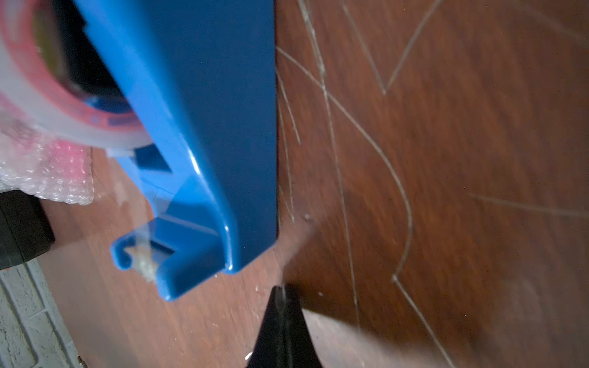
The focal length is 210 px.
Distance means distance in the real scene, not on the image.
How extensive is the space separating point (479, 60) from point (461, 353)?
0.08m

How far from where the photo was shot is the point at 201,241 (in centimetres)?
6.8

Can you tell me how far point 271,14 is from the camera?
0.211 ft

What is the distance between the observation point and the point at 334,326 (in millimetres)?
87

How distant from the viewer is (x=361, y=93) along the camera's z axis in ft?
0.20

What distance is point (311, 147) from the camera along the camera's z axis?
2.87 inches

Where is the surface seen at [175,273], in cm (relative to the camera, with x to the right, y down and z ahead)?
(-3.3, 2.5, 6.1)

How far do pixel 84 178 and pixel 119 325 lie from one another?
0.19 m

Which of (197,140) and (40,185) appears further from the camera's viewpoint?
(40,185)

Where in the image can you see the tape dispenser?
(207, 127)

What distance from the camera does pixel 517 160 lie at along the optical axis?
0.05m

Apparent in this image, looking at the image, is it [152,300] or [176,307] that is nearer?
[176,307]

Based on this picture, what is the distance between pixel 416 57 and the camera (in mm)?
53

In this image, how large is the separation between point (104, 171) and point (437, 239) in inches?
8.75

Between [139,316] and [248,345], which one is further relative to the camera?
[139,316]

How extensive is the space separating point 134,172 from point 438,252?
0.10 meters

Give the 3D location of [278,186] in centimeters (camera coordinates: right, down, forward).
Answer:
(-0.3, 0.2, 8.4)

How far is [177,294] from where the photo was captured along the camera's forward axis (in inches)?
2.44
